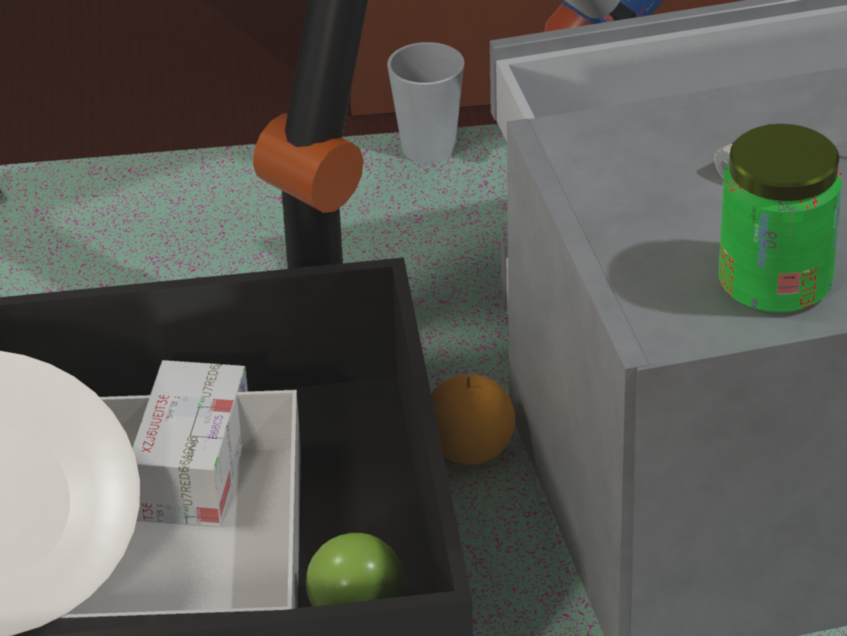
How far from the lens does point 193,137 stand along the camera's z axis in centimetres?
363.9

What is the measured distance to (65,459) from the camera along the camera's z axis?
201.5 centimetres

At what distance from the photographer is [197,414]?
209.9cm

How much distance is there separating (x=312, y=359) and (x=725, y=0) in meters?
1.56

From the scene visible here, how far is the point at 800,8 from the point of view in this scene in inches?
85.84

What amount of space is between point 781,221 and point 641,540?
263 mm

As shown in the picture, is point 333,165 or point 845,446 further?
point 333,165

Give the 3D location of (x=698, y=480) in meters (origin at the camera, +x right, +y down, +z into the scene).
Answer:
(0.193, 0.114, 1.858)

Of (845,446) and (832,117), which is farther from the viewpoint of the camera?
(832,117)

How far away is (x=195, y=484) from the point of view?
6.758ft

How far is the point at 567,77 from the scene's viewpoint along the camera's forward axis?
215.6 centimetres

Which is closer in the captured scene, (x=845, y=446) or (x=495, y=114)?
(x=845, y=446)

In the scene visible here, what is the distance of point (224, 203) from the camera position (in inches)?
95.80

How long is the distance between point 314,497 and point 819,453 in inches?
17.42

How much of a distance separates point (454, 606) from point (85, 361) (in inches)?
18.48

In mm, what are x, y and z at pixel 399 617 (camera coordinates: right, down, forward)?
(-17, 209, 1854)

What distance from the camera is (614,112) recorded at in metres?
2.02
